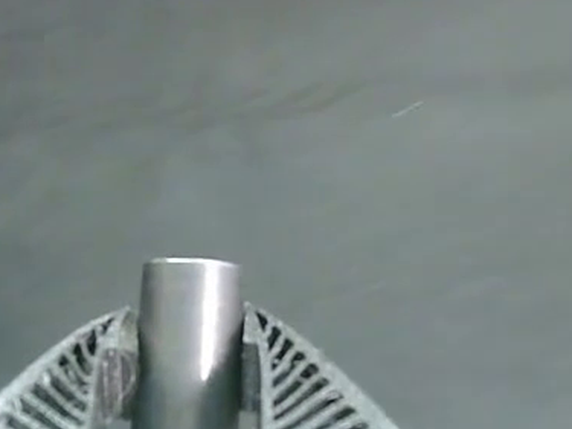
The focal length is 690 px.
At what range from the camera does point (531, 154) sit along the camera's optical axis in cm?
29.1

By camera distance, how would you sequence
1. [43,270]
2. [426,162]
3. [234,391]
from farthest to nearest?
[426,162]
[43,270]
[234,391]

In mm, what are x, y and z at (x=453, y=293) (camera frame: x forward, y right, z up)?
(249, 58, -27)

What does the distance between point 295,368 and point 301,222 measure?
136 mm

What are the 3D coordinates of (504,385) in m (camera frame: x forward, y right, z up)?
(0.235, 0.070, -0.055)

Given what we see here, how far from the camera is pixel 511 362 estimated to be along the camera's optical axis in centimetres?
24.0

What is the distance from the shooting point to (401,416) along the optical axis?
0.22 m

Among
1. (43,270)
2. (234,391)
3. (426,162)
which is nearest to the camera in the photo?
(234,391)

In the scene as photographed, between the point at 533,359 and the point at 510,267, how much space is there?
3.4 centimetres

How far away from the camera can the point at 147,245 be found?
229 mm

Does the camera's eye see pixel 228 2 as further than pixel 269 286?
Yes

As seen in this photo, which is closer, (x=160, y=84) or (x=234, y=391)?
(x=234, y=391)

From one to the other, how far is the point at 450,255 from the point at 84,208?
0.13 meters

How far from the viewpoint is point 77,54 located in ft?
0.86

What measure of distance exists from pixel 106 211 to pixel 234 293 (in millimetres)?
114

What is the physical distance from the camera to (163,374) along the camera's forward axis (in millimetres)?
122

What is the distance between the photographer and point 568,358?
0.25m

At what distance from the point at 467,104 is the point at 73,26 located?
6.45 inches

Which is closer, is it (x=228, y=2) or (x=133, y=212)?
(x=133, y=212)

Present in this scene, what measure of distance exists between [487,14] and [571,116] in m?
0.06

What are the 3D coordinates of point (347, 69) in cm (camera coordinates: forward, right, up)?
(29.3, 2.5, 6.0)

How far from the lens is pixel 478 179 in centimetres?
27.8

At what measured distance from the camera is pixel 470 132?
0.29m
